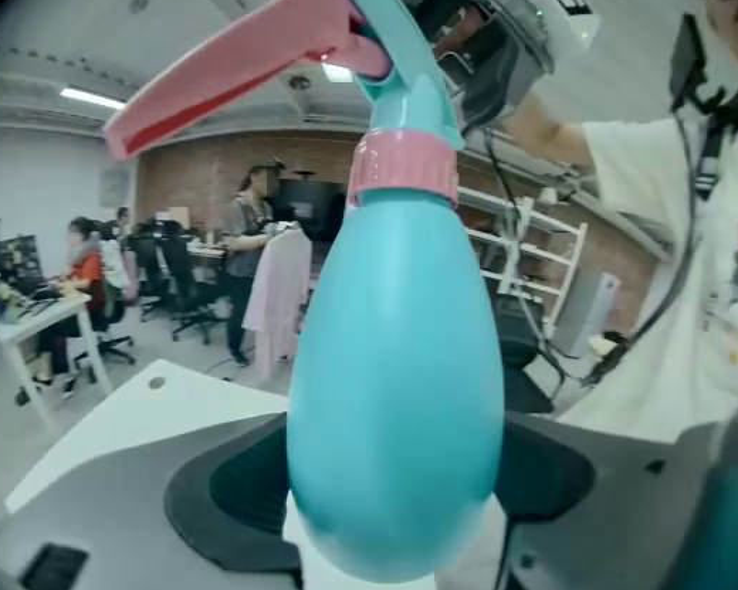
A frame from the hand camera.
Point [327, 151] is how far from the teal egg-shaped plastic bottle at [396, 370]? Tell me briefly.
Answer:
146.0 inches
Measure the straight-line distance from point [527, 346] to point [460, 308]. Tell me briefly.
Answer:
~72.9 inches
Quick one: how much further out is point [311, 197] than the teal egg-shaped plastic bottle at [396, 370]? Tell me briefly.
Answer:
by 108.0 inches
